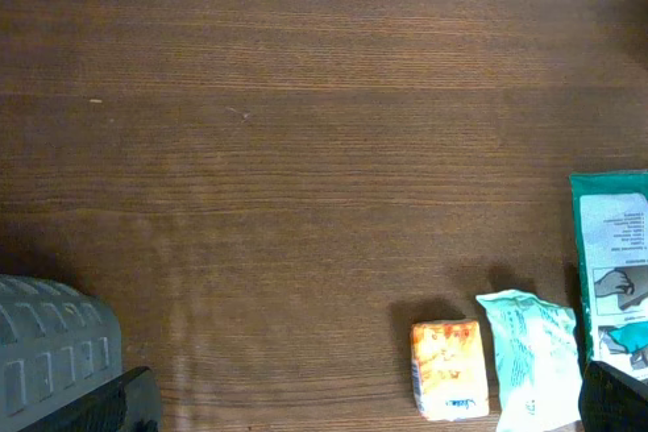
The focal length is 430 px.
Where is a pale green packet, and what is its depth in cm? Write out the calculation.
Location: (536, 356)
Opposite edges: (523, 293), (543, 431)
Size in the image = √((543 − 523)² + (431 − 293)²) = 139 px
Physical size ≈ 11.1 cm
Depth = focal length × physical size / size in the image = 430 × 11.1 / 139 = 34.3 cm
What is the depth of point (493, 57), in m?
0.383
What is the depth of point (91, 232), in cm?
35.2
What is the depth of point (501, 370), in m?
0.339
